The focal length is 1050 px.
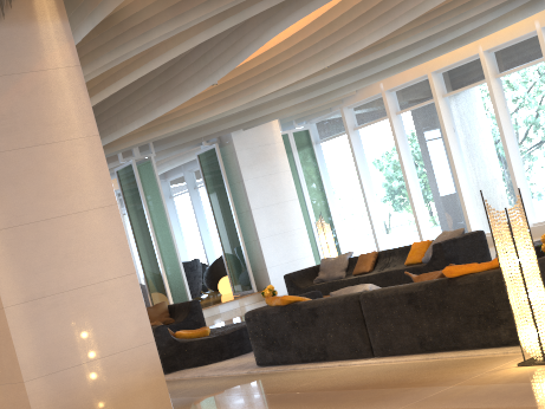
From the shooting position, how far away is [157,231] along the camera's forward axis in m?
21.2

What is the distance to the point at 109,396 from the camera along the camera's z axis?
8.84 m

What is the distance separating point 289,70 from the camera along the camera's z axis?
53.9ft

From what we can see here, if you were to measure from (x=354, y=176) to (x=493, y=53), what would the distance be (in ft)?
15.9

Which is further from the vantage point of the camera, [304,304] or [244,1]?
[244,1]

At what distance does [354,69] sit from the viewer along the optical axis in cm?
1838

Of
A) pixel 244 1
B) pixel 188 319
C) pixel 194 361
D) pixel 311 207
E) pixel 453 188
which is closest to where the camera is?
pixel 244 1

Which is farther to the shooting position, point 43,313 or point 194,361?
point 194,361

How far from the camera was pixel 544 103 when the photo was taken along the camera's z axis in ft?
60.8

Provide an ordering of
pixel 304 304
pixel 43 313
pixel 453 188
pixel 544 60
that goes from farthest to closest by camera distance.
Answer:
pixel 453 188 → pixel 544 60 → pixel 304 304 → pixel 43 313

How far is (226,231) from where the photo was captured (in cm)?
2222

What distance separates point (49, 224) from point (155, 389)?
1708 millimetres

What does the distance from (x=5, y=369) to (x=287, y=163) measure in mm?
14069

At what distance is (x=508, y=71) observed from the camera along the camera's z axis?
62.1 feet

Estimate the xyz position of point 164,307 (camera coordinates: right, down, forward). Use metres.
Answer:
(-1.73, 1.67, 16.81)

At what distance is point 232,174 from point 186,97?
21.1 feet

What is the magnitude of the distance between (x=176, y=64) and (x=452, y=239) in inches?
176

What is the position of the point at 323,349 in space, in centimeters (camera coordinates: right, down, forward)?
(46, 132, 948)

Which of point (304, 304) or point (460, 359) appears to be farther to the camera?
point (304, 304)

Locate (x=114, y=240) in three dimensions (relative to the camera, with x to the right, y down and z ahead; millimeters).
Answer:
(-1379, 316, 9125)

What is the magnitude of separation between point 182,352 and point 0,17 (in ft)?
15.4

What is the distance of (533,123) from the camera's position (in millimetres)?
18800

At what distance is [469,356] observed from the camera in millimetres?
7826
